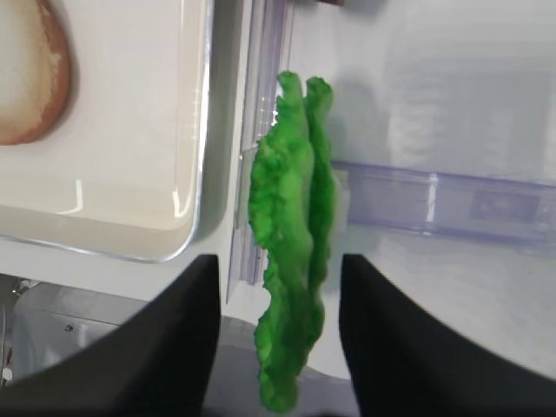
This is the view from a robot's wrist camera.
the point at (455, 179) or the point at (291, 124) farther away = the point at (455, 179)
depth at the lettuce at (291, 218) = 11 centimetres
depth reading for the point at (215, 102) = 23 centimetres
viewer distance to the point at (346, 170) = 23 centimetres
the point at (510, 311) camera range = 23 centimetres
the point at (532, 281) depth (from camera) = 22 centimetres
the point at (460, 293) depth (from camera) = 23 centimetres
